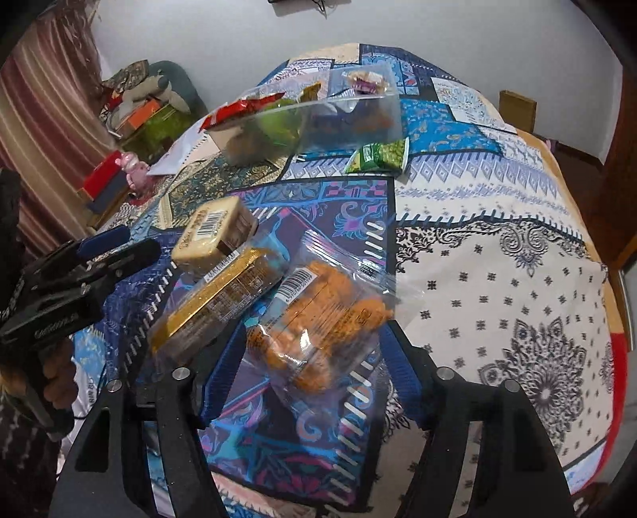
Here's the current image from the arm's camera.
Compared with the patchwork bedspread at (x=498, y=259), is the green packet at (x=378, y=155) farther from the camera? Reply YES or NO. YES.
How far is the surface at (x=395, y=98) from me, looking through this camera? 19.9 cm.
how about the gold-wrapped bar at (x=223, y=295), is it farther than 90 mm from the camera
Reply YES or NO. YES.
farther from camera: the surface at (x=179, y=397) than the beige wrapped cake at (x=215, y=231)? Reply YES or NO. NO.
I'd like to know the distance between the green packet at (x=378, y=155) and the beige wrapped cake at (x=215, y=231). 17.0 cm.
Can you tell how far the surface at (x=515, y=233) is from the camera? 14.0 cm.
